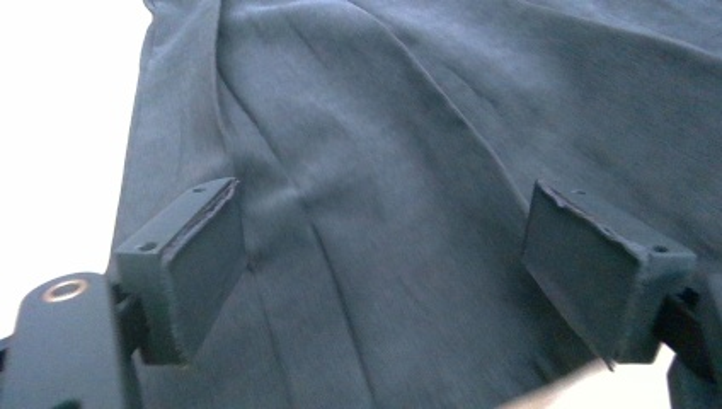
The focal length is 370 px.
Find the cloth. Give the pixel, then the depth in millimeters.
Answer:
(409, 171), 177 millimeters

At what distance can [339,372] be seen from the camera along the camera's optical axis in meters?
0.13

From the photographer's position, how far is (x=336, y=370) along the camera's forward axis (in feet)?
0.42

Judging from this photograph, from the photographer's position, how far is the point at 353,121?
0.19 m

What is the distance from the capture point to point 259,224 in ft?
0.54

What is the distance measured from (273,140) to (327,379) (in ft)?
0.37

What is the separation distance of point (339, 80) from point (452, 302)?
130mm

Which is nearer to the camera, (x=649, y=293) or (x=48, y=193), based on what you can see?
(x=649, y=293)

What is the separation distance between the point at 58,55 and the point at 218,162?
136mm

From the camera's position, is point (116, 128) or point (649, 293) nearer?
point (649, 293)

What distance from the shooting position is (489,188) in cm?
16.7

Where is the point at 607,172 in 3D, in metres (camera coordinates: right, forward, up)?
(0.117, 0.174, 0.015)

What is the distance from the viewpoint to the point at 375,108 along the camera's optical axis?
0.636ft

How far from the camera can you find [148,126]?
19.4 cm

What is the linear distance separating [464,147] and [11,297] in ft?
0.67

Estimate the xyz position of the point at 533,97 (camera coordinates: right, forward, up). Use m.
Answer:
(0.091, 0.193, 0.056)

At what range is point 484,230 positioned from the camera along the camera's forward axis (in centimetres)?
16.3

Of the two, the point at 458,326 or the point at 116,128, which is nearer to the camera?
the point at 458,326
